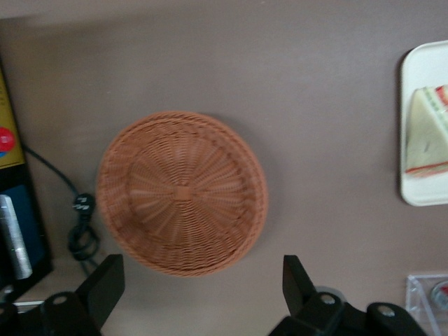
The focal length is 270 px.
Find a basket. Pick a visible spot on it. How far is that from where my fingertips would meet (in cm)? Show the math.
Where the fingertips would meet: pixel (205, 258), depth ≈ 16.3 cm
Basket: pixel (183, 190), depth ≈ 49.6 cm
Forward = object depth - fingertip depth = 49.6 - 16.3 = 33.3 cm
Right of the fingertips ≈ -6.6 cm
Down from the fingertips ≈ -1.8 cm
Total distance = √(forward² + right² + down²) = √(33.3² + (-6.6)² + (-1.8)²) = 34.0 cm
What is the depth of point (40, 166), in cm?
52.8
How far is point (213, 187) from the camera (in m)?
0.490
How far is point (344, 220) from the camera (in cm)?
50.2
